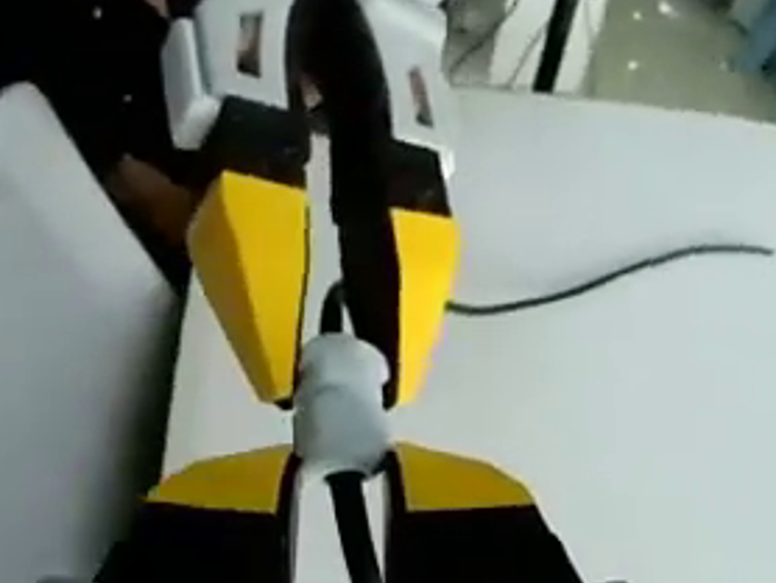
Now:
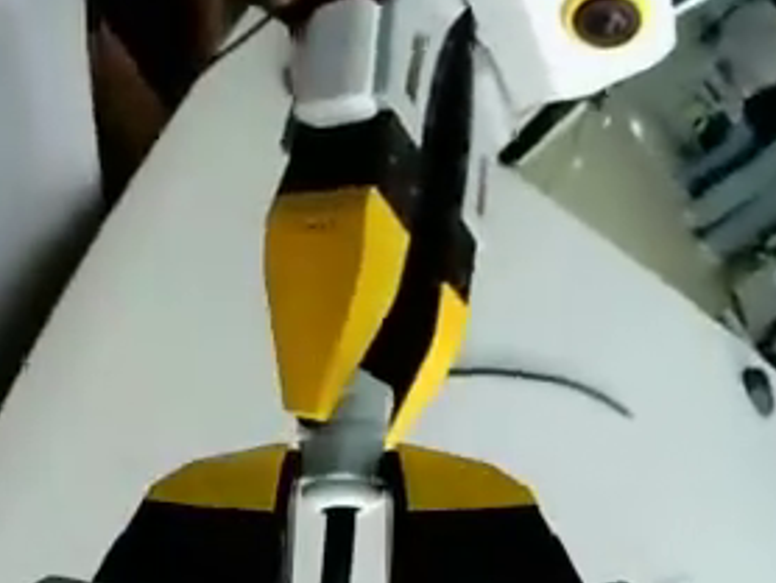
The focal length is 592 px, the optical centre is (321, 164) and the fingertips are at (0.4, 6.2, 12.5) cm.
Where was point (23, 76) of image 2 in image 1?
[46, 220]
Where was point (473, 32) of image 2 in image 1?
out of view
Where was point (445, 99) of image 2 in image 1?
[319, 44]
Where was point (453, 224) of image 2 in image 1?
[388, 149]
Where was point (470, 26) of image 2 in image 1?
out of view
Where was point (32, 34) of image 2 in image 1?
[34, 183]
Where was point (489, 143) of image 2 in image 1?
[419, 57]
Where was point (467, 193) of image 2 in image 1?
[396, 113]
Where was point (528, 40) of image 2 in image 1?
out of view
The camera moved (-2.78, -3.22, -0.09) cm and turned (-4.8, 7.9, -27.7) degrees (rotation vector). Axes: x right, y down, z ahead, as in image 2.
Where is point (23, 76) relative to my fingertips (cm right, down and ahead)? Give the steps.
In image 1: (46, 220)
Lens distortion: large, but it has little effect on this depth
Without the rotation = (46, 220) rotated by (4.8, -7.9, 27.7) degrees = (-41, 9)
Shift in y = 9 - 76 = -67 px
Pixels from centre = 9 - 164 = -155 px
Depth = (focal length · move down - pixels from centre · move ahead) / shift = (592 · (-3.22) - (-155) · (-0.09)) / (-67) = (-1906.24 - 13.95) / (-67) = -1920.19 / (-67) = 28.7 cm
Right of the camera ≈ -16.0 cm
Down from the camera ≈ -4.7 cm
From the fingertips = (right, down, depth) - fingertips = (-16.0, -4.7, 28.7) - (0.4, 6.2, 12.5) = (-16.4, -10.9, 16.2) cm
Between the fingers? no
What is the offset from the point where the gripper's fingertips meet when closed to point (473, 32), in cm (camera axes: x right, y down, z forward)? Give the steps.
In image 1: out of view, so can't triangulate
Estimated depth ≈ 17.1 cm
Right of the camera ≈ 4.6 cm
Down from the camera ≈ -4.0 cm
From the fingertips = (right, down, depth) - fingertips = (4.6, -4.0, 17.1) - (0.4, 6.2, 12.5) = (4.2, -10.2, 4.6) cm
Between the fingers? no
